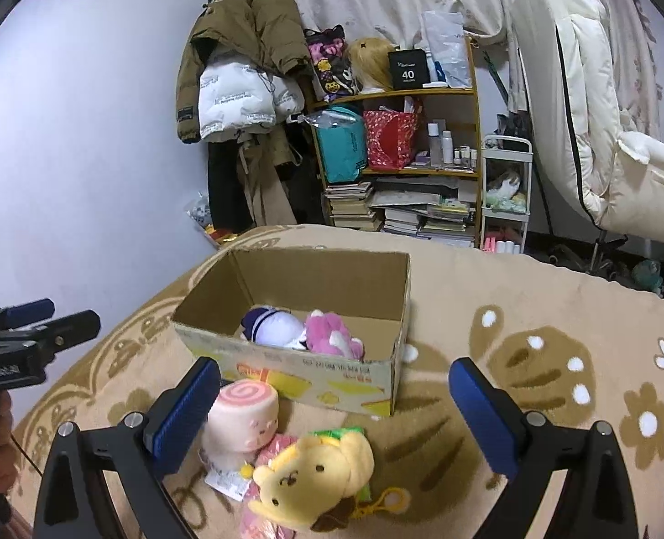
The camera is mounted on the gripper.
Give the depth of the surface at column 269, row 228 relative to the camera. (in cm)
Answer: 74.7 cm
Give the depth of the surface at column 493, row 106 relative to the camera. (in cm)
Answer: 92.5 cm
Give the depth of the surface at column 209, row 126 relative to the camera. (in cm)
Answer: 83.9 cm
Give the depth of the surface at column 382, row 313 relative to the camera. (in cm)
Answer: 36.2 cm
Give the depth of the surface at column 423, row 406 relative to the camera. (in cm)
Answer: 26.2 cm
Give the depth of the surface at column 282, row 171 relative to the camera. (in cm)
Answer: 124.6 cm
